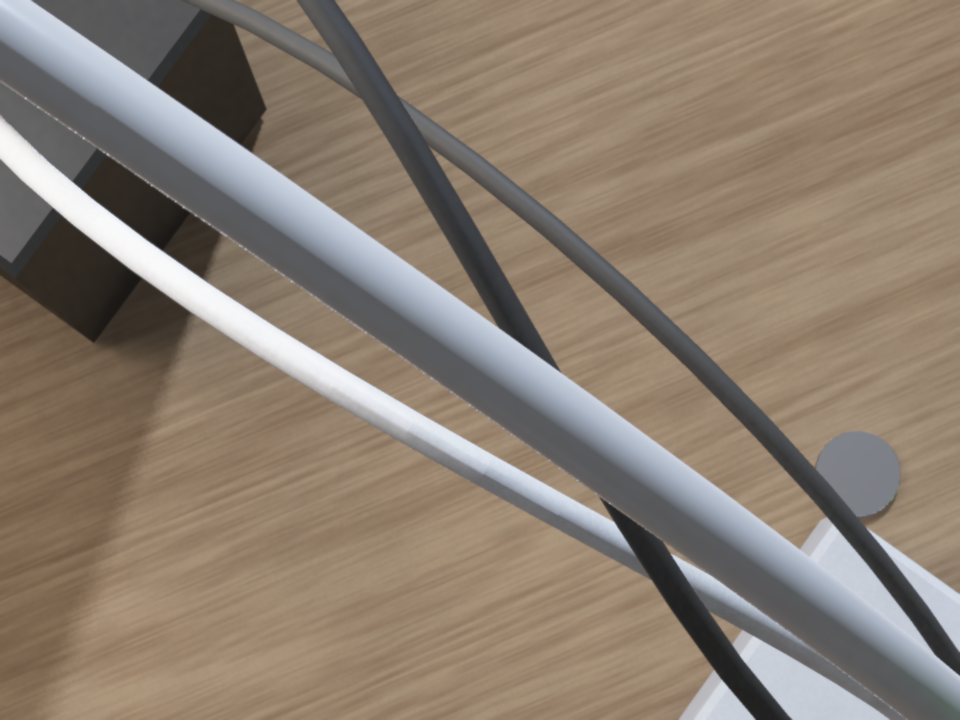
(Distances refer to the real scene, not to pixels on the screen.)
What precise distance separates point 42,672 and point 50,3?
0.185 m

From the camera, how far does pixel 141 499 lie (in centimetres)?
73.4

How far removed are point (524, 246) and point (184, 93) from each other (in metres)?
0.124

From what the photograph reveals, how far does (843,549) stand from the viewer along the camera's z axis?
68.4 centimetres

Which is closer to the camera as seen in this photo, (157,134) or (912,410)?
(157,134)

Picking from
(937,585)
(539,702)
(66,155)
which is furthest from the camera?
(539,702)

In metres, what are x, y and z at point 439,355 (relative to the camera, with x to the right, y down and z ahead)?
(-0.005, -0.001, 0.414)

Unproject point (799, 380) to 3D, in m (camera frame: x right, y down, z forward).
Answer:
(0.076, 0.005, 0.736)

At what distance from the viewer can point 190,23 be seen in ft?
2.017

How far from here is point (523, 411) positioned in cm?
42.1

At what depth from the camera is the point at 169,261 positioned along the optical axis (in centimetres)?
49.1

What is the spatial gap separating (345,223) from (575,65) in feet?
1.121

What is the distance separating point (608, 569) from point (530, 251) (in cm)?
7.8

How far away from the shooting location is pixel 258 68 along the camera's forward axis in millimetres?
744

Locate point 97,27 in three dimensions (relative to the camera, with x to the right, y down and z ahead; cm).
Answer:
(-7.6, -6.6, 61.4)

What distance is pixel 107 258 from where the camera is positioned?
2.241 feet

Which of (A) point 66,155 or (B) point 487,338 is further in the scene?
(A) point 66,155

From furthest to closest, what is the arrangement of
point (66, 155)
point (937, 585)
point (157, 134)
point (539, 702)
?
point (539, 702) → point (937, 585) → point (66, 155) → point (157, 134)

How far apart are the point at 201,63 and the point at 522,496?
7.56 inches

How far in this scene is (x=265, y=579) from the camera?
0.732 meters

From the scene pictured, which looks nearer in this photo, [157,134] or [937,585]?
[157,134]

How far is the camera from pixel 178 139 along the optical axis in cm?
39.8

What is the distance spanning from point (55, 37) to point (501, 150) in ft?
1.153
